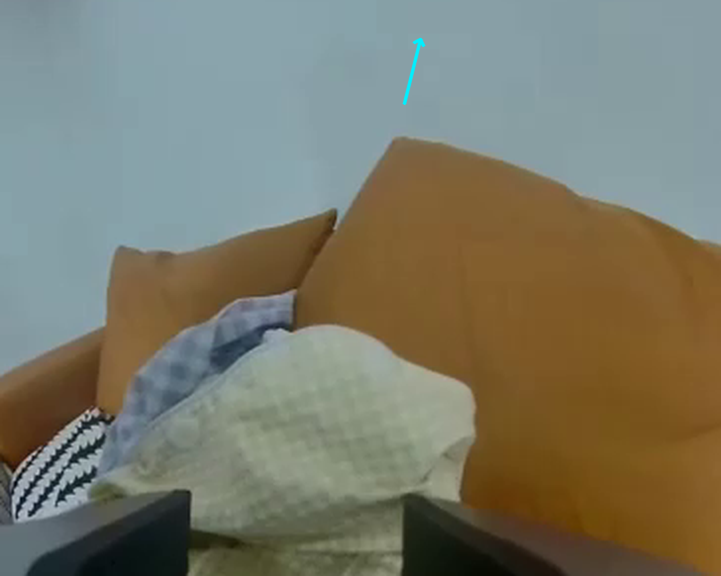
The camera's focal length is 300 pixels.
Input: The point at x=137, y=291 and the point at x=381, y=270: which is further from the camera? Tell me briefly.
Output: the point at x=137, y=291
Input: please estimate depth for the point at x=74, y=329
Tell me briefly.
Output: It's 885 mm away.
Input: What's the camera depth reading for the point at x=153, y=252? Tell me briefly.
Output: Around 508 mm.
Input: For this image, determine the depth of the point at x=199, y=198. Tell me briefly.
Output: Its depth is about 689 mm.
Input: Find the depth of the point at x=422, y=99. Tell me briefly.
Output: Roughly 415 mm from the viewpoint.
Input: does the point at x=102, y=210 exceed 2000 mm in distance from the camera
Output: No.
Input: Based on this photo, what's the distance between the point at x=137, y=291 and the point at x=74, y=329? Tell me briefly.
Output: Roughly 897 mm.
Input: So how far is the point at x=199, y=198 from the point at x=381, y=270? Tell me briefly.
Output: I'd say 632 mm.
